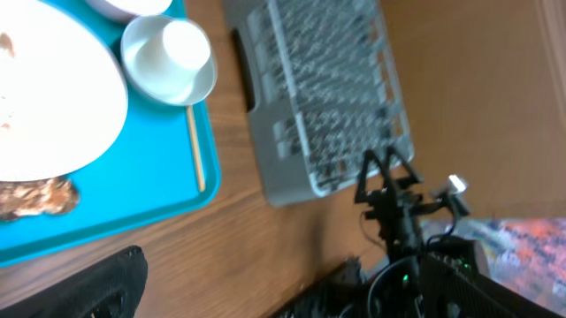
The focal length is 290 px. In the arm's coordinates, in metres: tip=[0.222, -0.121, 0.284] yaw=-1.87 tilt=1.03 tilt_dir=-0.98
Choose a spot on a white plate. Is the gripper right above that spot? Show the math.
White plate: pixel (65, 98)
Spot straight below the gripper: (76, 244)
Error right in the image ≈ -0.033 m
Error up in the image ≈ 0.149 m
Image right, in the arm's axes = (cos(yaw), sin(yaw)) = (cos(-1.87), sin(-1.87)) = (-0.295, -0.956)
Image up, in the arm's axes = (-sin(yaw), cos(yaw)) = (0.956, -0.295)
Move = error right × image right + error up × image up = -0.033 × (-0.295, -0.956) + 0.149 × (0.956, -0.295) = (0.152, -0.012) m
Target = tip + move = (0.222, -0.121) + (0.152, -0.012) = (0.374, -0.133) m
Distance to move = √(0.152² + (-0.012)²) = 0.152 m
Lined up (within 0.02 m)? 0.152 ≥ 0.02, so no
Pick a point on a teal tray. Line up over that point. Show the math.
Teal tray: pixel (136, 185)
Spot straight below the gripper: (76, 244)
Error right in the image ≈ 0.053 m
Error up in the image ≈ 0.069 m
Image right, in the arm's axes = (cos(yaw), sin(yaw)) = (cos(-1.87), sin(-1.87)) = (-0.295, -0.956)
Image up, in the arm's axes = (-sin(yaw), cos(yaw)) = (0.956, -0.295)
Move = error right × image right + error up × image up = 0.053 × (-0.295, -0.956) + 0.069 × (0.956, -0.295) = (0.050, -0.071) m
Target = tip + move = (0.222, -0.121) + (0.050, -0.071) = (0.272, -0.192) m
Distance to move = √(0.050² + (-0.071)²) = 0.087 m
Lined up before the move (within 0.02 m)? 0.087 ≥ 0.02, so no
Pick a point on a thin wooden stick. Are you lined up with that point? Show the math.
Thin wooden stick: pixel (201, 176)
Spot straight below the gripper: (76, 244)
Error right in the image ≈ 0.137 m
Error up in the image ≈ 0.093 m
Image right, in the arm's axes = (cos(yaw), sin(yaw)) = (cos(-1.87), sin(-1.87)) = (-0.295, -0.956)
Image up, in the arm's axes = (-sin(yaw), cos(yaw)) = (0.956, -0.295)
Move = error right × image right + error up × image up = 0.137 × (-0.295, -0.956) + 0.093 × (0.956, -0.295) = (0.048, -0.158) m
Target = tip + move = (0.222, -0.121) + (0.048, -0.158) = (0.270, -0.279) m
Distance to move = √(0.048² + (-0.158)²) = 0.165 m
Lined up (within 0.02 m)? 0.165 ≥ 0.02, so no
